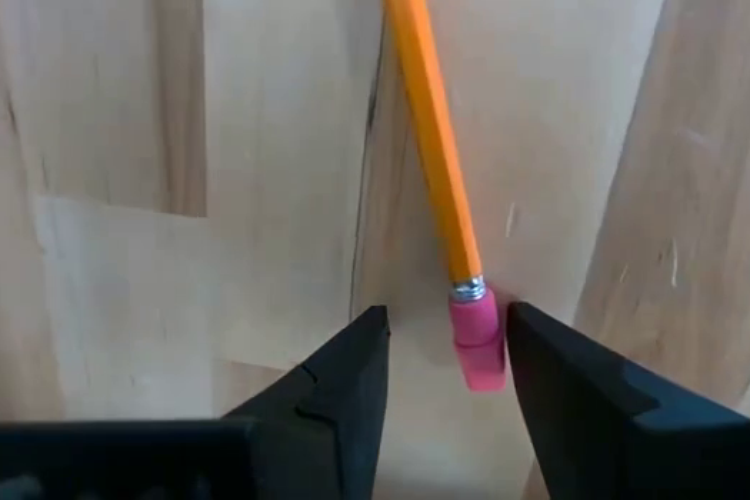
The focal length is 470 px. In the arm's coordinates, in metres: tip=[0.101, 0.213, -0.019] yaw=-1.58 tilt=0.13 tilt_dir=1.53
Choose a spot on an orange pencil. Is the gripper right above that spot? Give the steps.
Orange pencil: pixel (475, 309)
Where the gripper would land: (455, 323)
Offset right in the picture ≈ 0.005 m
Offset up in the picture ≈ 0.008 m
Picture right, in the arm's axes = (cos(yaw), sin(yaw)) = (cos(-1.58), sin(-1.58)) = (-0.009, -1.000)
Picture up, in the arm's axes = (-sin(yaw), cos(yaw)) = (1.000, -0.009)
Move = offset right × picture right + offset up × picture up = 0.005 × (-0.009, -1.000) + 0.008 × (1.000, -0.009) = (0.008, -0.005) m
Goal = tip + move = (0.101, 0.213) + (0.008, -0.005) = (0.109, 0.208) m
Length of the move = √(0.008² + (-0.005)²) = 0.009 m
Lined up (within 0.02 m)? 0.009 < 0.02, so yes
